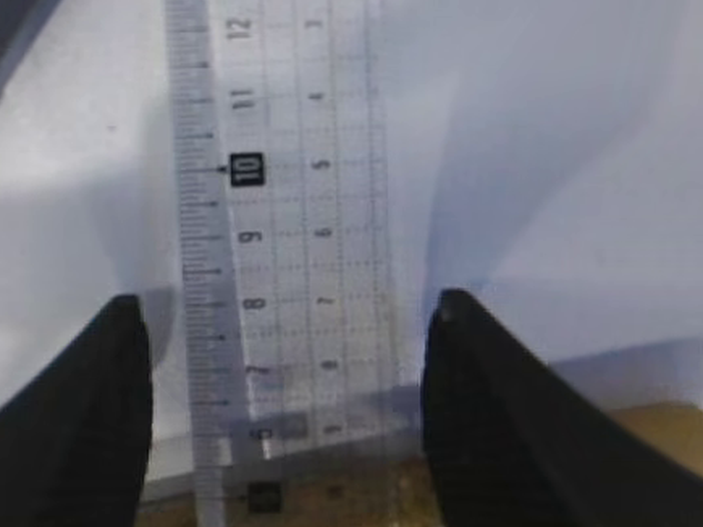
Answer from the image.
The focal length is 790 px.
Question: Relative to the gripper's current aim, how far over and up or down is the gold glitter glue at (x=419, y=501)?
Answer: 2.1 centimetres to the right, 2.8 centimetres down.

